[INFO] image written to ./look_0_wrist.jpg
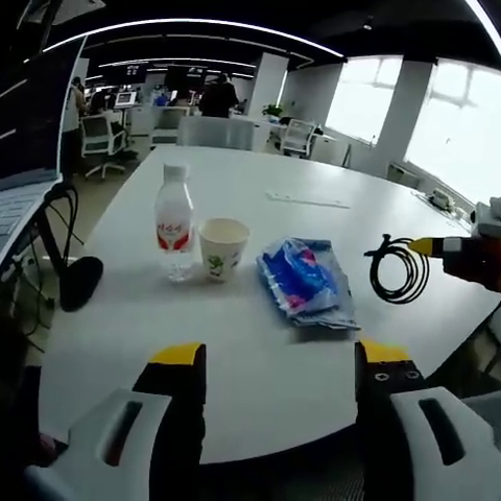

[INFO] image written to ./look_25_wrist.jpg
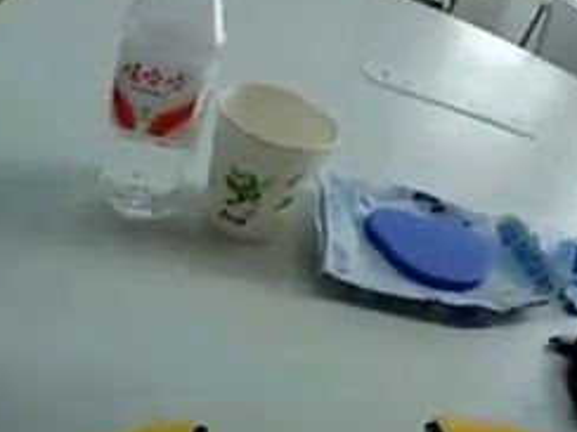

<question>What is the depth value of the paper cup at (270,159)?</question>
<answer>26.8 cm</answer>
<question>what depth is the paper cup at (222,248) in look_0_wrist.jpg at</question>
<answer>28.8 cm</answer>
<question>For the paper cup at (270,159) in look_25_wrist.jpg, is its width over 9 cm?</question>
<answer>no</answer>
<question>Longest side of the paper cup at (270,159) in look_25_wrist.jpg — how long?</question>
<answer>9.6 cm</answer>
